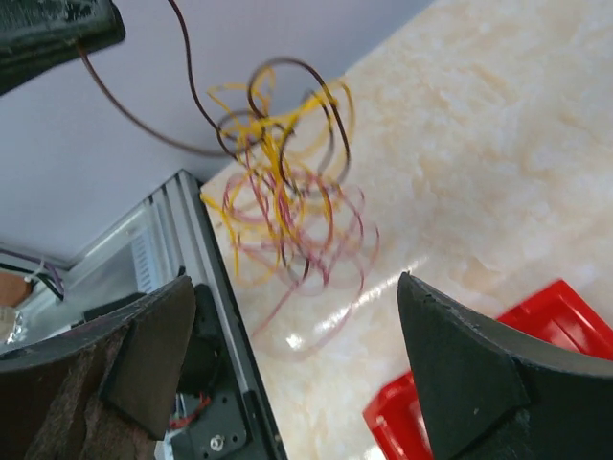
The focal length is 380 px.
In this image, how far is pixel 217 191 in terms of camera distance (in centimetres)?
54.4

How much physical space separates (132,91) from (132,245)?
0.237 meters

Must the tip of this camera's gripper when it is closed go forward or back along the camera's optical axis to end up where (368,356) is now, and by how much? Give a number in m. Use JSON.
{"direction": "forward", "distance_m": 0.208}

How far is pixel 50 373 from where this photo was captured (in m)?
0.063

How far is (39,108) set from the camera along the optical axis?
0.453 meters

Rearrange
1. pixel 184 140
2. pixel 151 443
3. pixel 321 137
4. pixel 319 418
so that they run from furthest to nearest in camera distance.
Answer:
pixel 184 140 > pixel 321 137 > pixel 319 418 > pixel 151 443

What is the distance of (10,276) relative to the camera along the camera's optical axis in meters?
0.720

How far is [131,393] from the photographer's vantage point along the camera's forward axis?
0.306ft

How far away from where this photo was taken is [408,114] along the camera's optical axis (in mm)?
433

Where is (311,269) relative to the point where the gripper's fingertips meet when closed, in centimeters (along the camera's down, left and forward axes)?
(2.1, -1.0, 27.3)

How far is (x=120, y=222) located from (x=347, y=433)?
0.497 meters

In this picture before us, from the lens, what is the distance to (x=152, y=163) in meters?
0.572

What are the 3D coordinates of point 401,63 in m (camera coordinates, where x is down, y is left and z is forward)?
(-0.211, -0.119, 0.465)

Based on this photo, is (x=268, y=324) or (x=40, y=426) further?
(x=268, y=324)

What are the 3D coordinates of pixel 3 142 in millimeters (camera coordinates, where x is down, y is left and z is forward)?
(-114, 381, 466)

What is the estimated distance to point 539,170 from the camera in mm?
342

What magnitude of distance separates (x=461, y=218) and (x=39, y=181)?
0.556 meters

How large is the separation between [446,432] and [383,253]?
290mm

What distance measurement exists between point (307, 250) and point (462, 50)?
29.2cm

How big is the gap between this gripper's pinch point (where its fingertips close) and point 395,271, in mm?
244

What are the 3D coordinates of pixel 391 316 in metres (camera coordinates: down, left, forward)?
(0.080, -0.082, 0.360)

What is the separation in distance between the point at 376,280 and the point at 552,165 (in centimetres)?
19.2

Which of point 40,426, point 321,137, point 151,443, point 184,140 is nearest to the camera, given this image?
point 40,426

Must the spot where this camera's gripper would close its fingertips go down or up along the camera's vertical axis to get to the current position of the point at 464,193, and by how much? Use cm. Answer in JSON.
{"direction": "up", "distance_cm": 6.0}

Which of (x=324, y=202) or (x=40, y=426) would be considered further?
(x=324, y=202)

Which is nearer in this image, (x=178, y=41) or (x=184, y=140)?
(x=178, y=41)

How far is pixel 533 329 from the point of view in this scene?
0.236m
